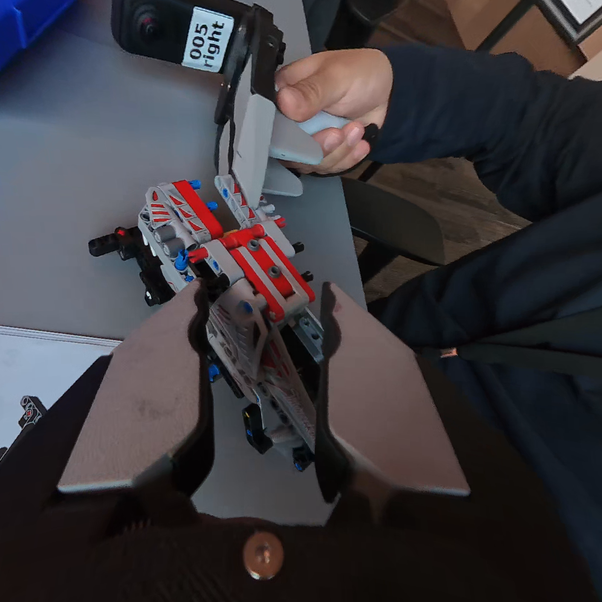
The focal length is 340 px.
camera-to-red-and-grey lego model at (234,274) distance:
6.0 inches
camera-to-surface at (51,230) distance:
7.9 inches
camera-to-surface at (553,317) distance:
12.2 inches
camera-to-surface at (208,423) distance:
2.8 inches
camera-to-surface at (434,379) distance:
3.5 inches
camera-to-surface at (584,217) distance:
13.0 inches
